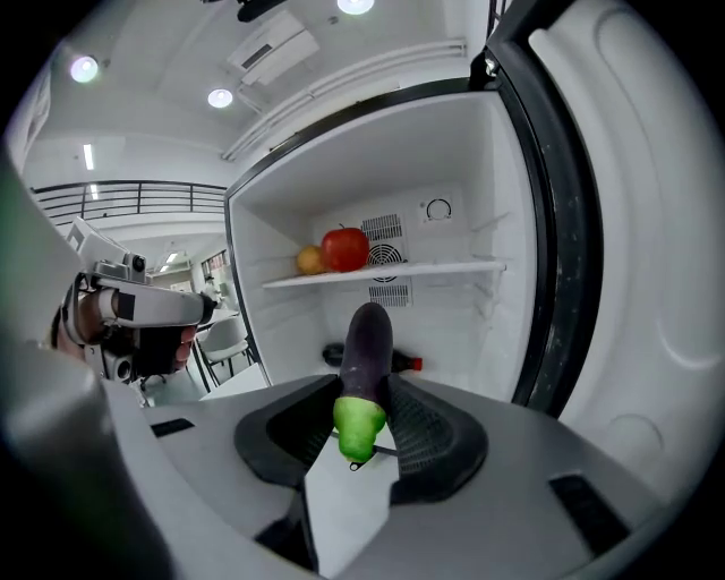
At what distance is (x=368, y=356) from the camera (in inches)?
4.47

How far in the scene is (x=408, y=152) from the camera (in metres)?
0.176

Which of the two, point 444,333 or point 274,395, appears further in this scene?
point 444,333

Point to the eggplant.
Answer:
[366, 339]

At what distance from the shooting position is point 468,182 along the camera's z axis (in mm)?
212

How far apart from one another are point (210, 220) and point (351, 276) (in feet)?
16.740

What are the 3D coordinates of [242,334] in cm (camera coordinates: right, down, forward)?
(-111.5, 41.4, 136.3)

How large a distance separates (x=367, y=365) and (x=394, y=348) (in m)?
0.312

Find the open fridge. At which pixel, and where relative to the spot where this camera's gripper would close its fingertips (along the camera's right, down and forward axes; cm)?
(453,305), offset (18.9, -2.2, 21.6)

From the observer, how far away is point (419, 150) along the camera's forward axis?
17.0 centimetres

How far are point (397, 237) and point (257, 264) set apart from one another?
27.4cm

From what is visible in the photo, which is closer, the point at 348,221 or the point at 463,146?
the point at 463,146

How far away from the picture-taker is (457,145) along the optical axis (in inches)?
6.00

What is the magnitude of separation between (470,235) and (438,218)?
0.069 metres

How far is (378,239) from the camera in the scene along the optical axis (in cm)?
35.7

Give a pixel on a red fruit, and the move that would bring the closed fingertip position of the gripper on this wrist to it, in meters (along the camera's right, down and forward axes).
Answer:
(347, 247), offset (-0.018, -0.117, 0.143)

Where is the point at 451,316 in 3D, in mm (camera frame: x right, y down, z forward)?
(181, 55, 328)

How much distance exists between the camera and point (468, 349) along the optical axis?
318 millimetres

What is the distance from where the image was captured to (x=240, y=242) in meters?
0.248

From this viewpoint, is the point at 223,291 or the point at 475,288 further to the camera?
the point at 223,291

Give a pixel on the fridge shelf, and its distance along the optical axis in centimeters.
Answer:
[453,269], 16.1 centimeters
